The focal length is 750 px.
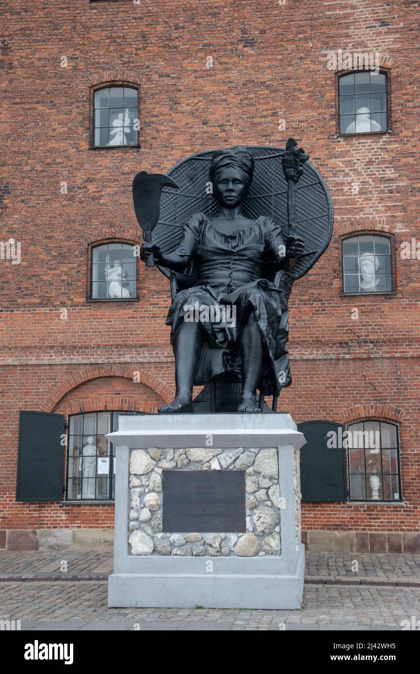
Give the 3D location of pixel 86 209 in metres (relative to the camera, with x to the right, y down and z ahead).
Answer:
(-2.27, -2.34, 13.75)

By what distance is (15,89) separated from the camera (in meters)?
14.1

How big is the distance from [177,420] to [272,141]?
8.63 m

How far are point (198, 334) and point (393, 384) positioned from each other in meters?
7.15

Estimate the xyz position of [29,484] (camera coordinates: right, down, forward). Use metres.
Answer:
(-3.13, 2.56, 12.99)

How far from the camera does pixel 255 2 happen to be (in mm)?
13875

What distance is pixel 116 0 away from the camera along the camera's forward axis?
14266 mm

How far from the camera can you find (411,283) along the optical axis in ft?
42.2

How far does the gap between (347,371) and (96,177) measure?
5765 mm

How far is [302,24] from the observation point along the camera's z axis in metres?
13.7

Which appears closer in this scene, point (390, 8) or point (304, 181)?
point (304, 181)

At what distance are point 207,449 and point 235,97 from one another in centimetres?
929

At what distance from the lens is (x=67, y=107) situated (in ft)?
46.1

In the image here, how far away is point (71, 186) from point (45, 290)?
78.4 inches

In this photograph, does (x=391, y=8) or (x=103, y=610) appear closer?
(x=103, y=610)

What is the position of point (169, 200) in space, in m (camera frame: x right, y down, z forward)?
(-0.43, -1.42, 7.79)

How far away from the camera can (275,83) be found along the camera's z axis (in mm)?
13609

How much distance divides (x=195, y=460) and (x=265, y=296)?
152cm

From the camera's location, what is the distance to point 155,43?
1400cm

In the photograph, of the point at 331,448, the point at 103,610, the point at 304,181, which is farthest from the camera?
the point at 331,448

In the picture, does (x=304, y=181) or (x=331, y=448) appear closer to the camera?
(x=304, y=181)

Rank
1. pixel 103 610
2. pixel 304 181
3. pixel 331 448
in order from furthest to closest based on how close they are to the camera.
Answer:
1. pixel 331 448
2. pixel 304 181
3. pixel 103 610

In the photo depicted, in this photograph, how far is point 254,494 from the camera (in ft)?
19.4
